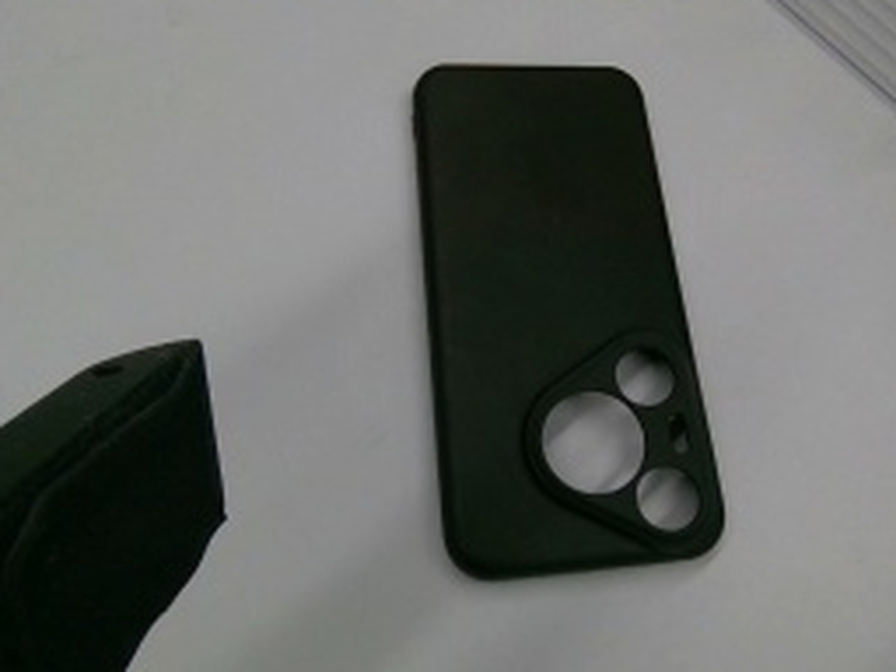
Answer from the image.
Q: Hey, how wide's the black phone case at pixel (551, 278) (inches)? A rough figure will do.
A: 3 in
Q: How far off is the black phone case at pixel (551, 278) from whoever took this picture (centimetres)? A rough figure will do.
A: 23 cm
